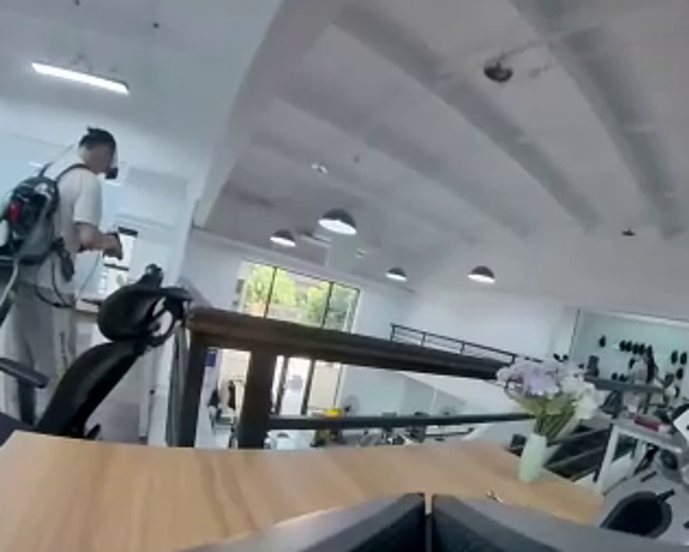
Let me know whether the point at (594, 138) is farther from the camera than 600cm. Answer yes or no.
No.
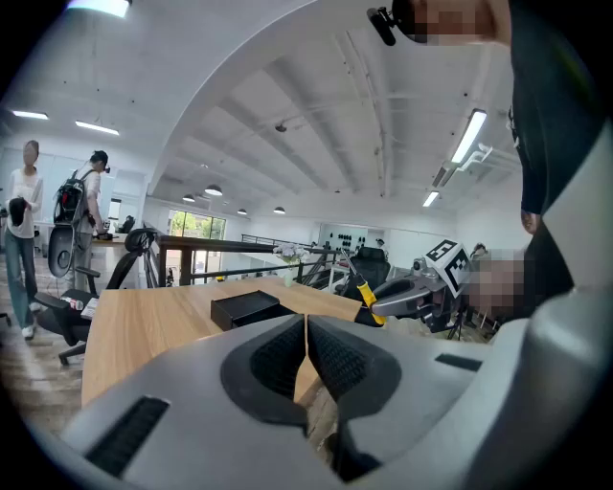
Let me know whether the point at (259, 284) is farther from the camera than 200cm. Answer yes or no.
No.
